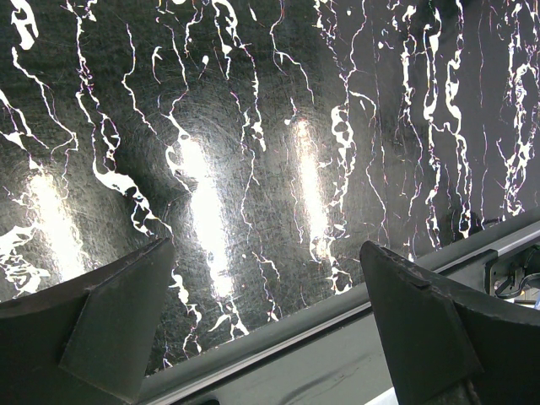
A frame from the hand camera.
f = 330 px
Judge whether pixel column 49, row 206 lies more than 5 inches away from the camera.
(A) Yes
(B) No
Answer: A
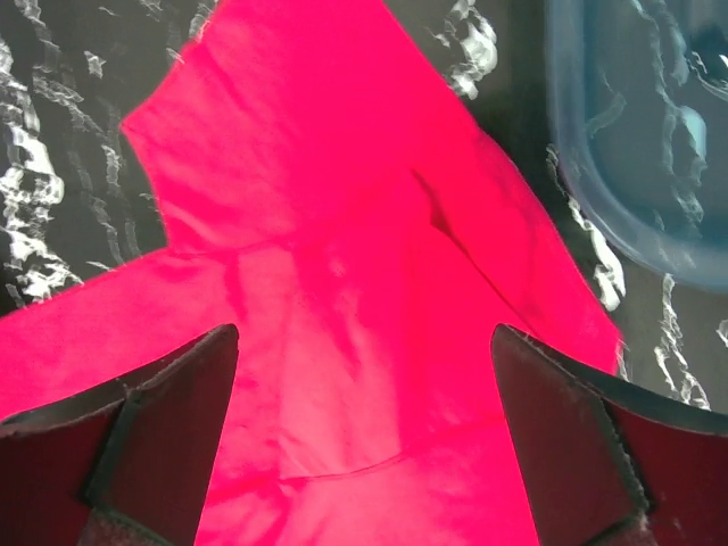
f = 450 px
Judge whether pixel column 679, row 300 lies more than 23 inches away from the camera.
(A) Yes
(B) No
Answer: B
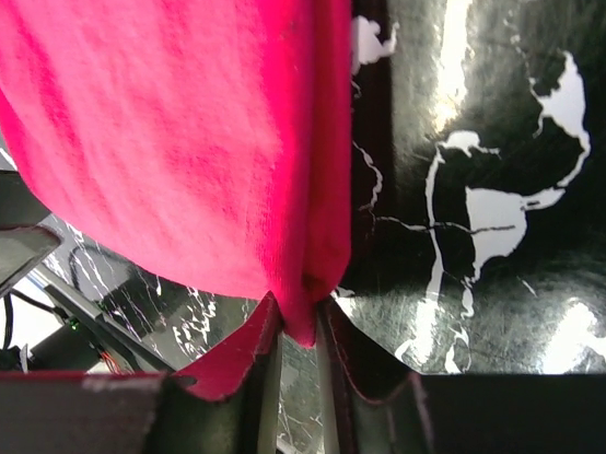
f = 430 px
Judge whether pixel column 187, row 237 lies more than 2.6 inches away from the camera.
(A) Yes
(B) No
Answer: A
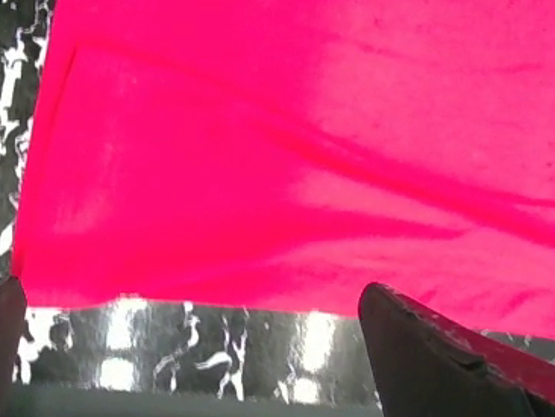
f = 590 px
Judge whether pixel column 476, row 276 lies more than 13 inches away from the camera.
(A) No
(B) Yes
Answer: B
